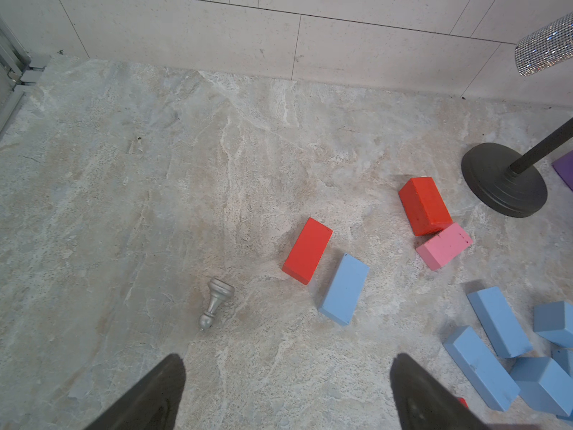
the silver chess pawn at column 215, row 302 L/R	left
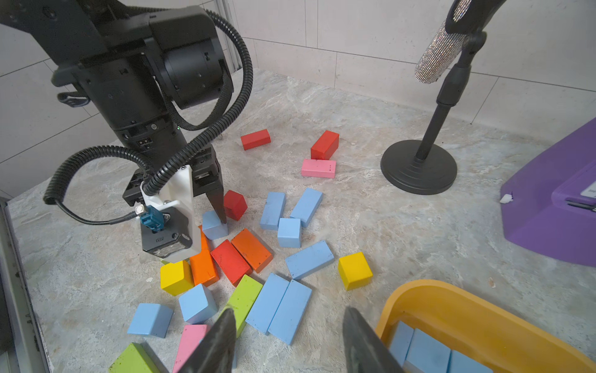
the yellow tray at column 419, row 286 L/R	right
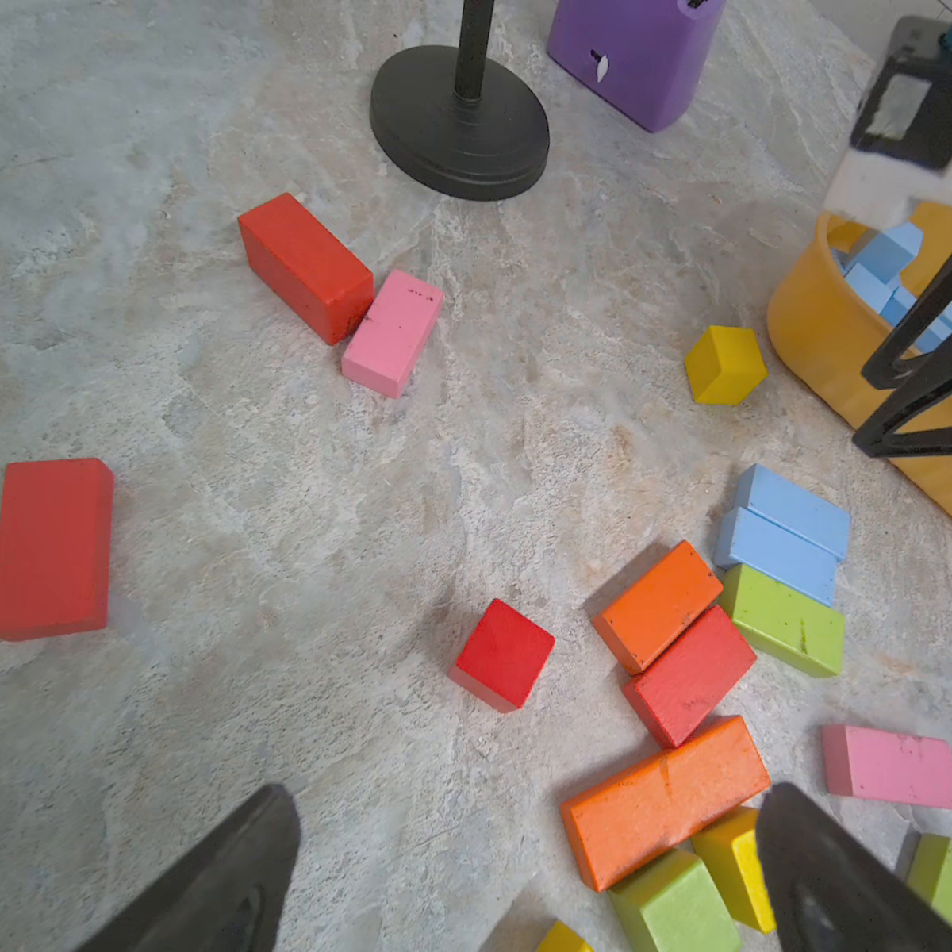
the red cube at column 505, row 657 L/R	left
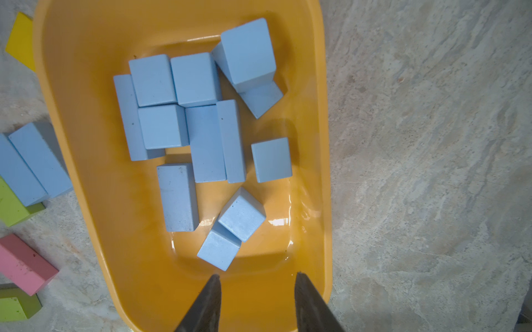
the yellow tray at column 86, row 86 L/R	left
